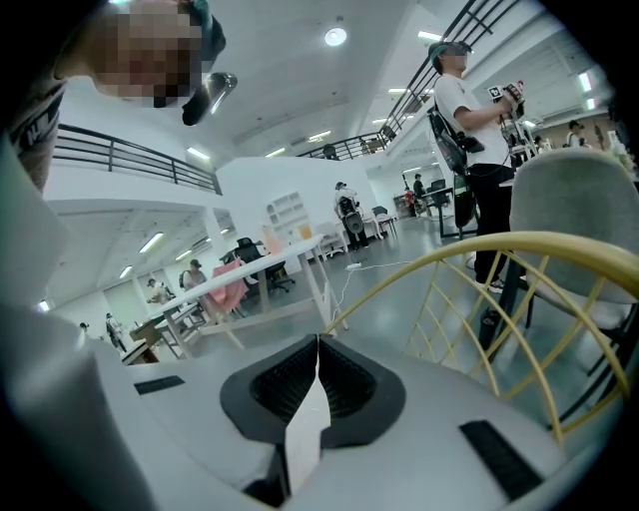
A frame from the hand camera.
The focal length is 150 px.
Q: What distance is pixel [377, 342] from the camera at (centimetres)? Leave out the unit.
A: 83.7
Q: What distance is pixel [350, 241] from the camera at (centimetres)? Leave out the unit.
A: 345.2
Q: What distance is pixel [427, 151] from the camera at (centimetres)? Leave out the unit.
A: 476.1
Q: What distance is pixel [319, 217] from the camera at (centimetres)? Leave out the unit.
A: 372.7
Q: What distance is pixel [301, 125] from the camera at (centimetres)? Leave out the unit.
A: 541.2
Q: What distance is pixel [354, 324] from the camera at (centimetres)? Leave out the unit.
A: 108.5
